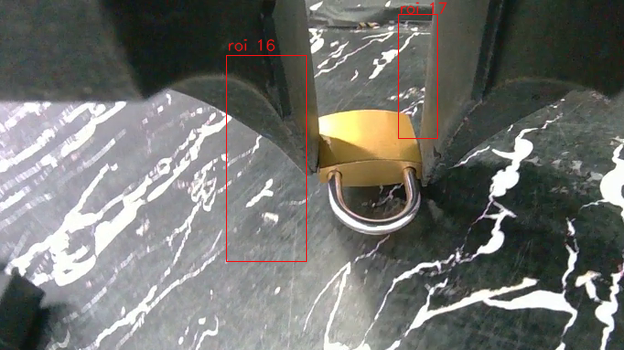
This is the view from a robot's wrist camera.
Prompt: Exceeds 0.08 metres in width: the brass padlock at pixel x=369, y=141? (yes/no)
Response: No

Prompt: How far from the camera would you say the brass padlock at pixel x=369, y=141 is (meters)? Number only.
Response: 0.140

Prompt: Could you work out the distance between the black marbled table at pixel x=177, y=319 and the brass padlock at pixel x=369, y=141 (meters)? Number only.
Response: 0.095

